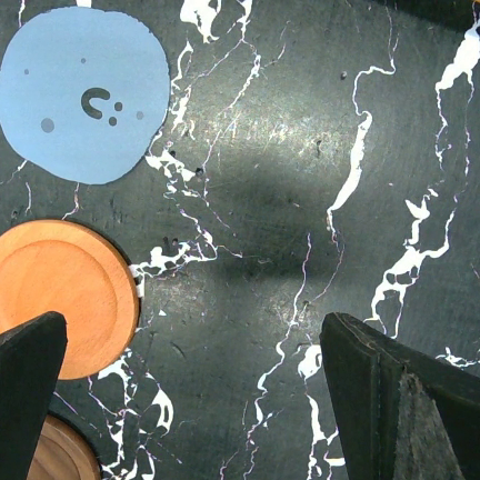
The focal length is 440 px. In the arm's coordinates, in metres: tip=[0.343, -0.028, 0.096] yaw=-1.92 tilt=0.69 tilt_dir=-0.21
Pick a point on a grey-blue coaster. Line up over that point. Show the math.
Grey-blue coaster: pixel (83, 93)
Spot straight below the gripper: (215, 272)
Error right in the image ≈ -0.064 m
Error up in the image ≈ 0.089 m
Image right, in the arm's axes = (cos(yaw), sin(yaw)) = (cos(-1.92), sin(-1.92)) = (-0.342, -0.940)
Image up, in the arm's axes = (-sin(yaw), cos(yaw)) = (0.940, -0.342)
Move = error right × image right + error up × image up = -0.064 × (-0.342, -0.940) + 0.089 × (0.940, -0.342) = (0.106, 0.030) m
Goal = tip + move = (0.343, -0.028) + (0.106, 0.030) = (0.449, 0.002) m
Length of the move = √(0.106² + 0.030²) = 0.110 m
Lined up to begin with (within 0.02 m)? 0.110 ≥ 0.02, so no
